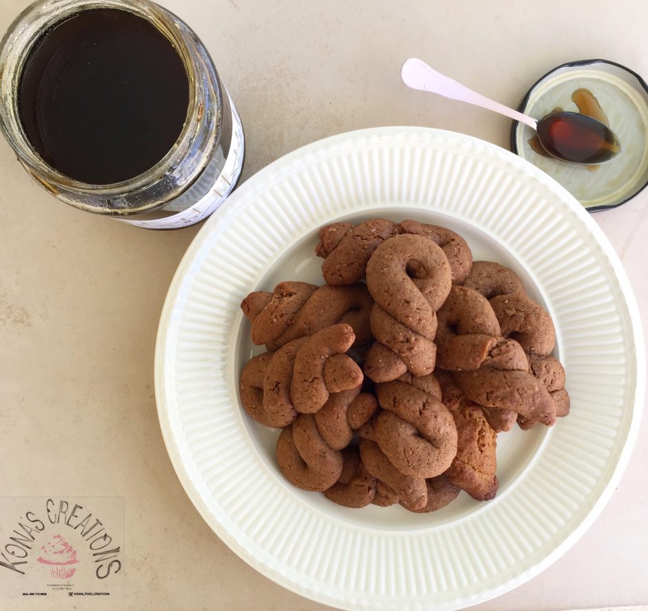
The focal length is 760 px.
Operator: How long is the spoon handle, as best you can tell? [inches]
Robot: 3.2 in
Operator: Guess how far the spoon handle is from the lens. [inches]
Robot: 16.5 in
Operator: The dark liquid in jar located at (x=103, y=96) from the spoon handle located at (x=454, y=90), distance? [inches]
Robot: 7.4 in
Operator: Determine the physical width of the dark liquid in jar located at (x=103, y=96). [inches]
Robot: 3.1 in
